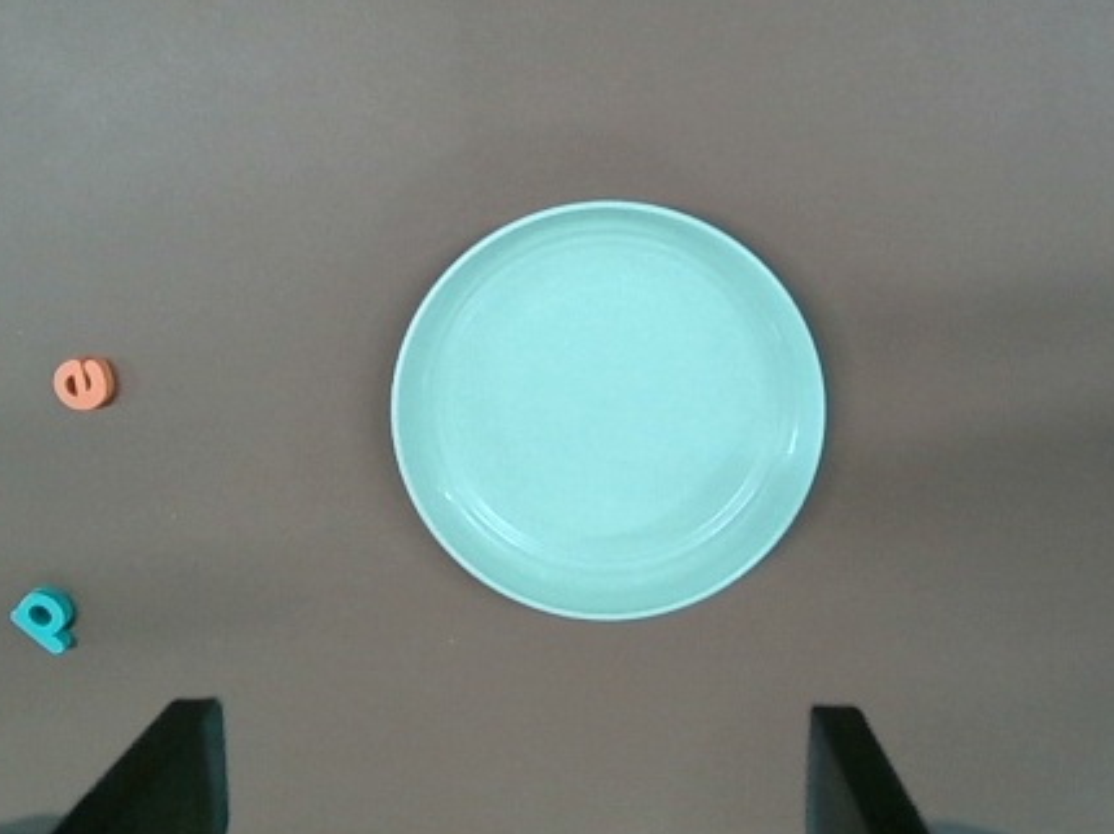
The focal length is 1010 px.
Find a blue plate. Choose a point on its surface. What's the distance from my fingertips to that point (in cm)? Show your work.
Where the fingertips would meet: at (525, 729), depth ≈ 16.4 cm
Blue plate: at (612, 405), depth ≈ 48.1 cm
Forward = object depth − fingertip depth = 48.1 − 16.4 = 31.7 cm
Right of the fingertips ≈ 2.1 cm
Down from the fingertips ≈ -4.0 cm
Straight-line distance = √(forward² + right² + down²) = √(31.7² + 2.1² + (-4.0)²) = 32.0 cm
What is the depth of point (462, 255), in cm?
47.0
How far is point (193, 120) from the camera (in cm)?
46.0
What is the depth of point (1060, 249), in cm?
46.5
